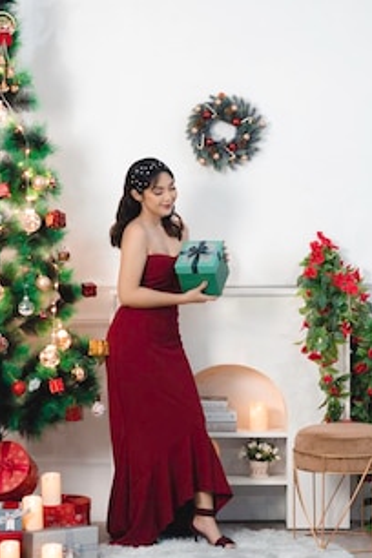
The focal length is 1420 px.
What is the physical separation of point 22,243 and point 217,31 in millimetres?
1406

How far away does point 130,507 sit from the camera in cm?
586

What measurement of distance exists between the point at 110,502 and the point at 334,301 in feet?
4.19

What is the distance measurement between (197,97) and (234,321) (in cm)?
105

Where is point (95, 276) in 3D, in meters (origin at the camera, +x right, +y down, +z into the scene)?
(-0.42, -0.01, 6.52)

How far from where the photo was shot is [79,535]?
549 centimetres

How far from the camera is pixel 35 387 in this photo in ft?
19.2

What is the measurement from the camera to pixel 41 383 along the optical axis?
5982 mm

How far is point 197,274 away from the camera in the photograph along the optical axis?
572 centimetres

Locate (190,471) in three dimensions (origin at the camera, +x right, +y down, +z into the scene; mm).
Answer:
(19, 787, 5794)

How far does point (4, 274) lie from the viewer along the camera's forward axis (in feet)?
19.3

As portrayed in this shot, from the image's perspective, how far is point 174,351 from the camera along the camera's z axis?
5.94 meters

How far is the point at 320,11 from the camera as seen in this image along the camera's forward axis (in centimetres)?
647

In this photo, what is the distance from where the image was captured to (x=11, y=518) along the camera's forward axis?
5624 millimetres

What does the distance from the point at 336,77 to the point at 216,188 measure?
75 cm

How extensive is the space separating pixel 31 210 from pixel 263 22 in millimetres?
1461

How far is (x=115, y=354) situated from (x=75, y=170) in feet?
3.36

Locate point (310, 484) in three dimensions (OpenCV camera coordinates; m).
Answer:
(0.54, 0.89, 6.13)
